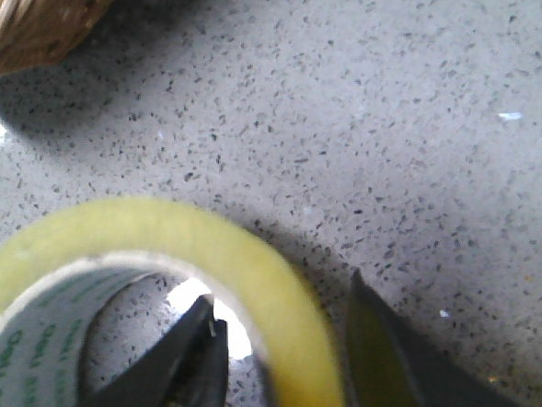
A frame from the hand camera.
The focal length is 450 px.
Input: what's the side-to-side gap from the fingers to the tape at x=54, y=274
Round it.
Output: left: 6 cm
